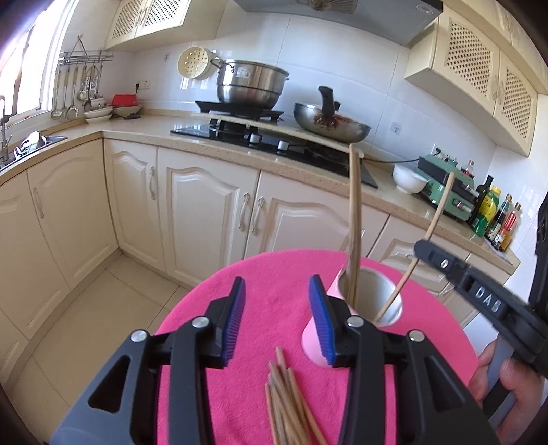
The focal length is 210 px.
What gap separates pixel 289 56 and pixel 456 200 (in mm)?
1010

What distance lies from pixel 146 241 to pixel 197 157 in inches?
22.74

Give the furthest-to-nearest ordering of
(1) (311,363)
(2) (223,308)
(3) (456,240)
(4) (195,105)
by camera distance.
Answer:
(4) (195,105)
(3) (456,240)
(1) (311,363)
(2) (223,308)

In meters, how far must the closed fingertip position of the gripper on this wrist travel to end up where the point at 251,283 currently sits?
0.181

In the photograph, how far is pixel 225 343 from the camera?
0.071 m

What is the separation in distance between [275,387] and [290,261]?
0.722ft

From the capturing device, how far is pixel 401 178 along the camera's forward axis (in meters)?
0.654

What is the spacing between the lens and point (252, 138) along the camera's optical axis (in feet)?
2.108

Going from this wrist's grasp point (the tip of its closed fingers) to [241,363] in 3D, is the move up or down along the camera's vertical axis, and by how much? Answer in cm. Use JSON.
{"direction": "down", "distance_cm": 11.4}

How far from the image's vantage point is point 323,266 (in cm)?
37.2

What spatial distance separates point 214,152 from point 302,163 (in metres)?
0.264

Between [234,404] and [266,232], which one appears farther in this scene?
[266,232]

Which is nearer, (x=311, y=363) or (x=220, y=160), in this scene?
(x=311, y=363)

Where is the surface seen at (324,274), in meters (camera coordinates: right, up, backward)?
(0.085, -0.078, -0.355)

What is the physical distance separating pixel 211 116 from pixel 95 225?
810 millimetres

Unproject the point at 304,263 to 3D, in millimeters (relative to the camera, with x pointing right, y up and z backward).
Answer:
(52, -60, -368)

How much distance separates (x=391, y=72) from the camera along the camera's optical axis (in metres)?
0.717

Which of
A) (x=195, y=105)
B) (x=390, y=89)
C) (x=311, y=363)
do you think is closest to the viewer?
(x=311, y=363)

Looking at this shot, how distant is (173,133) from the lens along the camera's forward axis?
0.649 meters

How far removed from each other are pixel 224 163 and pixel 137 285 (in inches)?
33.53

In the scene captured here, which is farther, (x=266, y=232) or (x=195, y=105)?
(x=195, y=105)

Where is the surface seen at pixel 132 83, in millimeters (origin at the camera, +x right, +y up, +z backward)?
(-1080, 1098, -1019)

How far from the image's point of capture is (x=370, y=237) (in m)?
0.600

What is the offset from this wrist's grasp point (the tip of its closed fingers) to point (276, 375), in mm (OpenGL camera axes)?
(2, -123, -58)

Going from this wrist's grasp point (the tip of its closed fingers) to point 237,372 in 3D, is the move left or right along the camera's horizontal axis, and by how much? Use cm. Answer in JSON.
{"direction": "left", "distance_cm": 4.1}

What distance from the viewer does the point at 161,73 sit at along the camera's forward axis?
964 millimetres

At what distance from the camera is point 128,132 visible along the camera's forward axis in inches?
24.38
